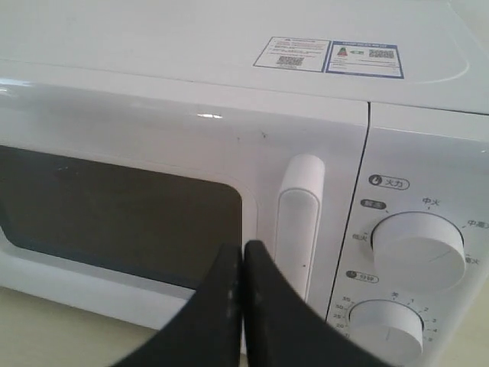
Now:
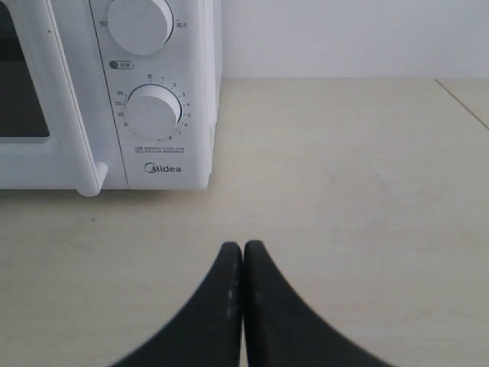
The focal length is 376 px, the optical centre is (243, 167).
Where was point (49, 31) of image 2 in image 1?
[304, 265]
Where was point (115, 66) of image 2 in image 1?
[353, 276]
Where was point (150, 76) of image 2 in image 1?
[395, 294]
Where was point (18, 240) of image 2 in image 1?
out of view
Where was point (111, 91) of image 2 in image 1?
[336, 295]
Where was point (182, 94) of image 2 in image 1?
[433, 320]
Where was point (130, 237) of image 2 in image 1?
out of view
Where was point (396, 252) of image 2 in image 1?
out of view
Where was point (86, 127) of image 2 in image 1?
hidden
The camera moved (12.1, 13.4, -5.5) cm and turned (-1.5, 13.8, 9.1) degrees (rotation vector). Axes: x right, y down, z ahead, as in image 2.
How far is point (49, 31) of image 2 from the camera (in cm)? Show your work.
Same point in image 1: (304, 265)
Lens distortion: small
With the camera's turn undone = (304, 265) rotated by (1.5, -13.8, -9.1) degrees = (227, 250)
Disparity in y = 250 - 31 = 219 px
Pixels from centre = 250 - 167 = 83 px
Depth = (focal length * move down - pixels from centre * move ahead) / disparity = (376 * 13.4 - 83 * (-5.5)) / 219 = (5038.4 - (-456.5)) / 219 = 5494.9 / 219 = 25.1 cm
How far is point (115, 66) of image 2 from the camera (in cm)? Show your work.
Same point in image 1: (353, 276)
Lens distortion: small
With the camera's turn undone = (353, 276) rotated by (1.5, -13.8, -9.1) degrees = (273, 250)
Disparity in y = 250 - 66 = 184 px
Pixels from centre = 250 - 167 = 83 px
Depth = (focal length * move down - pixels from centre * move ahead) / disparity = (376 * 13.4 - 83 * (-5.5)) / 184 = (5038.4 - (-456.5)) / 184 = 5494.9 / 184 = 29.9 cm
